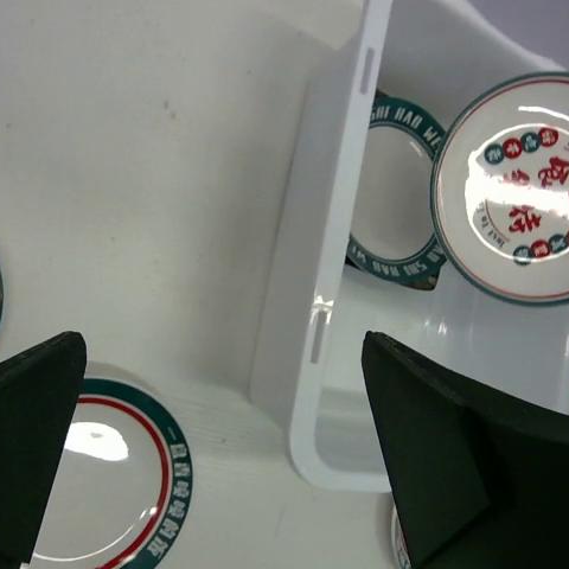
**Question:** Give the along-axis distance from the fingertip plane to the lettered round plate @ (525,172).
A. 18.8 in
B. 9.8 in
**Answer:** B

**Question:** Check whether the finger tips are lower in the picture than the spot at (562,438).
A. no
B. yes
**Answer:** A

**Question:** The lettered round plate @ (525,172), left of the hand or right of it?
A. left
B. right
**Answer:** B

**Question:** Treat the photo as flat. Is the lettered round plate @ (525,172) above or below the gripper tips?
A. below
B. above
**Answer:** B

